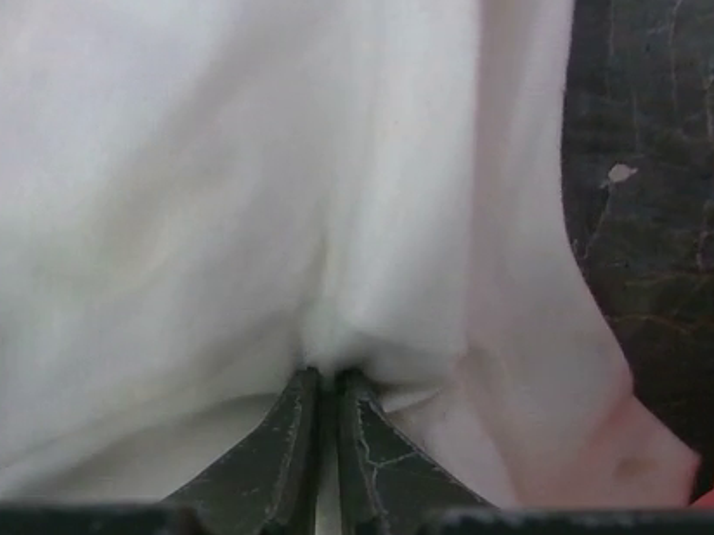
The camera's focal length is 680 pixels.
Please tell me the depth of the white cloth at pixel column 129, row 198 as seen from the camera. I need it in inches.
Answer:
About 5.5 inches.
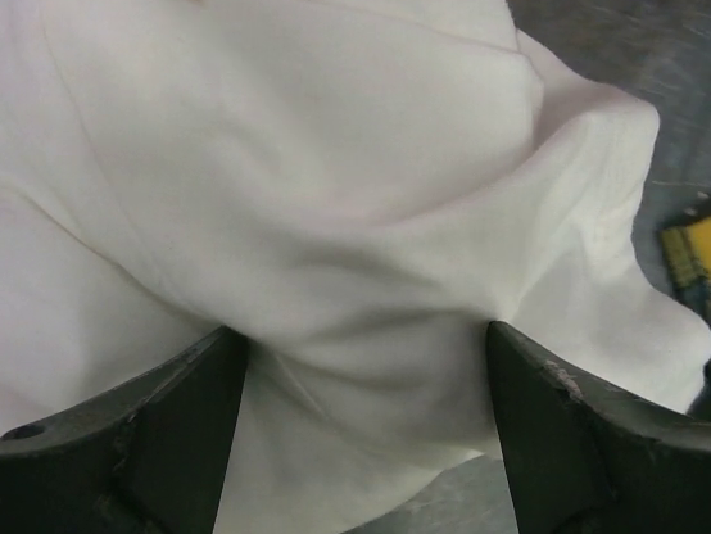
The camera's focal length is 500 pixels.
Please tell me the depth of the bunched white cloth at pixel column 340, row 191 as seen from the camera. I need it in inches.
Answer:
About 5.2 inches.
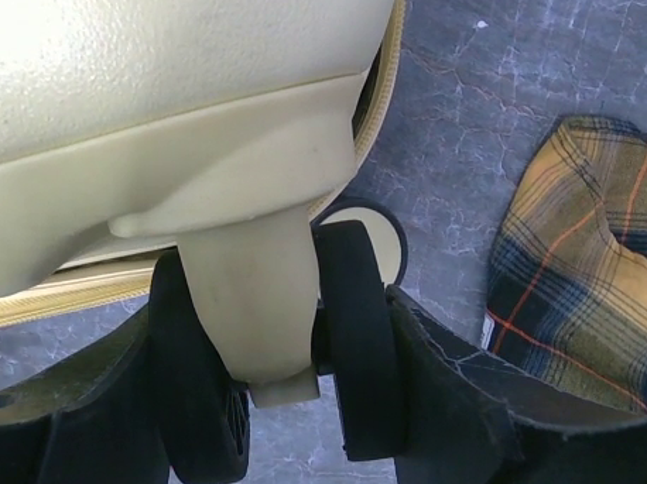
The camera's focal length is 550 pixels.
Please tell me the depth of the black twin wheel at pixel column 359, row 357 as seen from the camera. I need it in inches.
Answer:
About 4.2 inches.
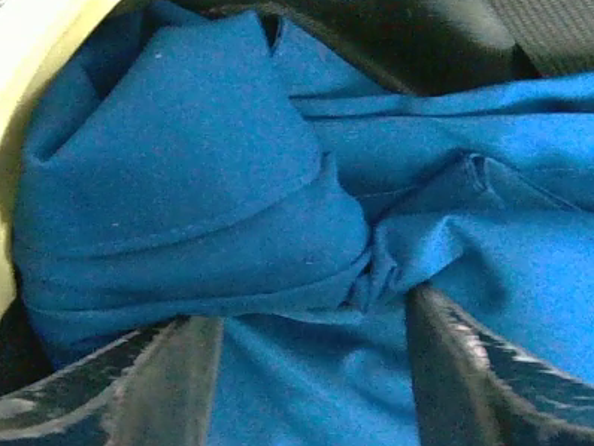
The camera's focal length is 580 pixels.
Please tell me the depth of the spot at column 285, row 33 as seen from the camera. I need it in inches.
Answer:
About 4.9 inches.
